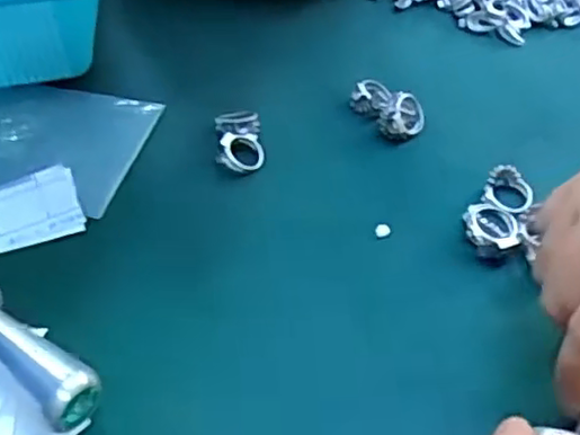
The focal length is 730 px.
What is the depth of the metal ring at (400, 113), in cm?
36.2
